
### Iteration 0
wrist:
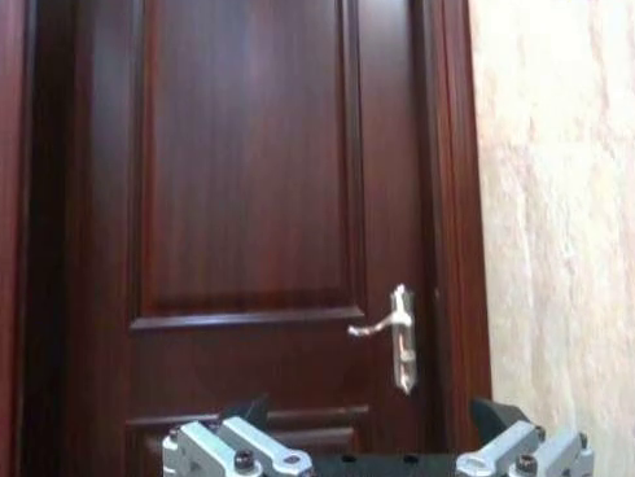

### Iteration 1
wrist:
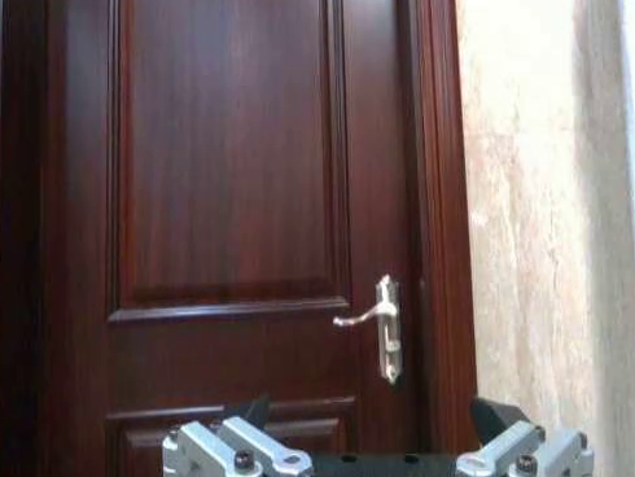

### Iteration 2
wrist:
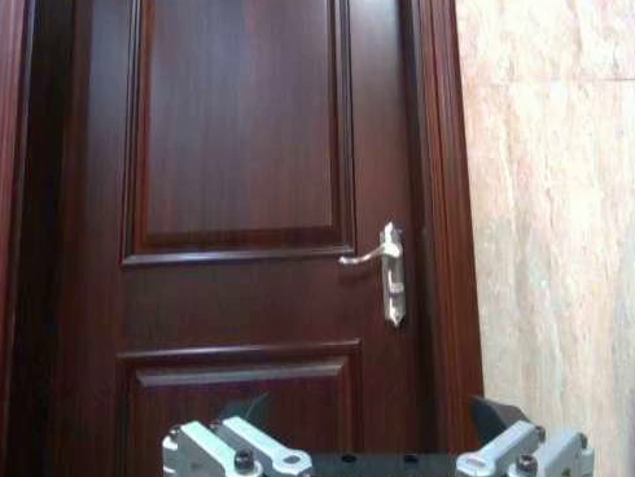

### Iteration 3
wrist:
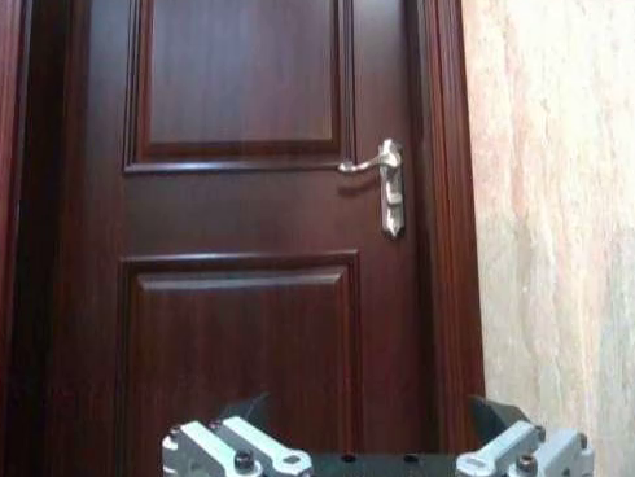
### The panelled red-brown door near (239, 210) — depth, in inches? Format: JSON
{"answer_in": 32.4}

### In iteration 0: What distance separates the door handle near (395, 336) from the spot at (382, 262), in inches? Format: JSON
{"answer_in": 4.2}

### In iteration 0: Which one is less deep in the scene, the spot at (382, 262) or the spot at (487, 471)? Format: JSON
{"answer": "spot at (487, 471)"}

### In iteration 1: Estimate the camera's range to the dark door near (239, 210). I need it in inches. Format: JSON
{"answer_in": 31.8}

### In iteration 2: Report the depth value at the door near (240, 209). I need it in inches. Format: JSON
{"answer_in": 32.9}

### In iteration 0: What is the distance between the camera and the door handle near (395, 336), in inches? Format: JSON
{"answer_in": 30.0}

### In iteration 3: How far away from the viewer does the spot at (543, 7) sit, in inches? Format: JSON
{"answer_in": 30.2}

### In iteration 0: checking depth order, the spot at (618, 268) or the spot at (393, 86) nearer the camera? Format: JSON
{"answer": "spot at (618, 268)"}

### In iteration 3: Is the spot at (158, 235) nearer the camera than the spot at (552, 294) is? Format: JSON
{"answer": false}

